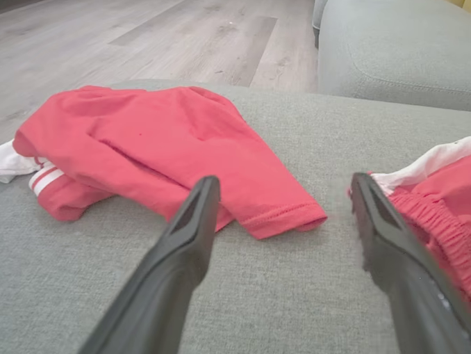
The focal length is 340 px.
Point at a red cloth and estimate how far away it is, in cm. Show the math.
Position in the image: (133, 142)
Endpoints: (13, 142), (286, 168)
Apparent span = sqrt((286 - 13)^2 + (168 - 142)^2) = 274 px
Physical span ≈ 22.2 cm
Distance from the camera = focal length * physical span / apparent span = 340 * 22.2 / 274 = 27.5 cm
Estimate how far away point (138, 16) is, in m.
2.050
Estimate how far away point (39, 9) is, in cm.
199.5
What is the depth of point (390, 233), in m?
0.078
